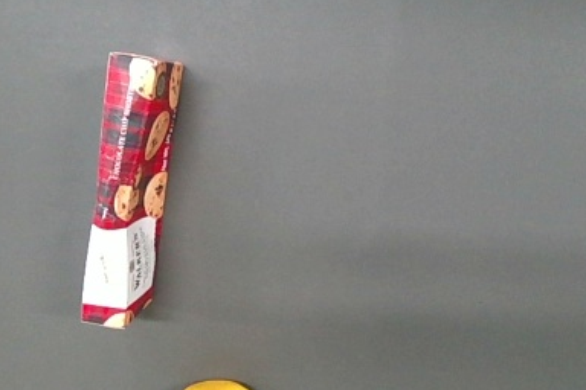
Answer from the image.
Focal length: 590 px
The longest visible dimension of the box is 9.0in.
